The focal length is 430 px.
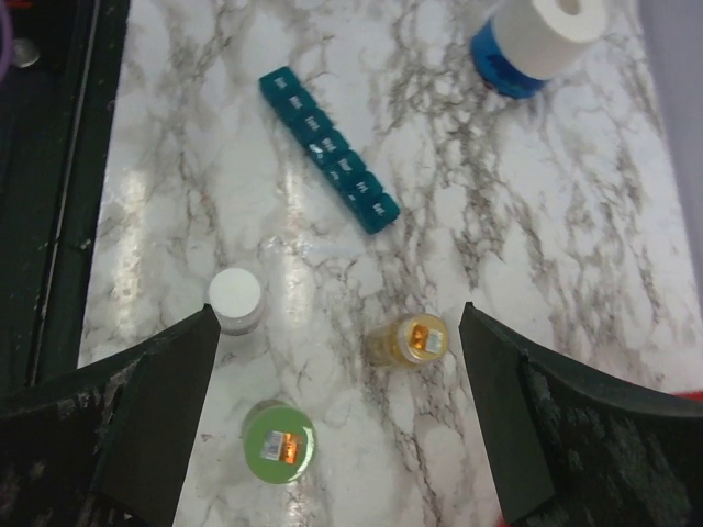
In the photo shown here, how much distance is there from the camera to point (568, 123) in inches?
22.38

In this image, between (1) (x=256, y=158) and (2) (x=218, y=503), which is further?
(1) (x=256, y=158)

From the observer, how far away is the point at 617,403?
6.9 cm

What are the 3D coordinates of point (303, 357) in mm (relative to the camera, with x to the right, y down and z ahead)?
(-48, 87, 410)

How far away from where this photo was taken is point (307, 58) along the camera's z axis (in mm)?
492

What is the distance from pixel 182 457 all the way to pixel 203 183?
350 mm

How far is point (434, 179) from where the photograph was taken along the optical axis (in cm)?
49.5

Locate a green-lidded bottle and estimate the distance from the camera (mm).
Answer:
[278, 443], 288 mm

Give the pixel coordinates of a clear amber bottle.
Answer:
(409, 339)

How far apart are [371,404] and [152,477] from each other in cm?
33.1

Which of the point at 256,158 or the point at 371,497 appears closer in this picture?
the point at 371,497

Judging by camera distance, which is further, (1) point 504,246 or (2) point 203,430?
(1) point 504,246

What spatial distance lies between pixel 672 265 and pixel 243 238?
54.0 centimetres

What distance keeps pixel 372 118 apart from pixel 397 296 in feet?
0.684

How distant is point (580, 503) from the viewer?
74mm

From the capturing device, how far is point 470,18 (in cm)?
57.1

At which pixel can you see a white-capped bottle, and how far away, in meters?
(234, 300), 0.322 meters

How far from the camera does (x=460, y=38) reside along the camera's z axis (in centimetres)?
55.7

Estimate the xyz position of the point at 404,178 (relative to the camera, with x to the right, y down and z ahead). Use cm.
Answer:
(5.7, -9.8, 48.6)

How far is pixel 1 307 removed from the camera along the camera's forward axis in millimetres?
359
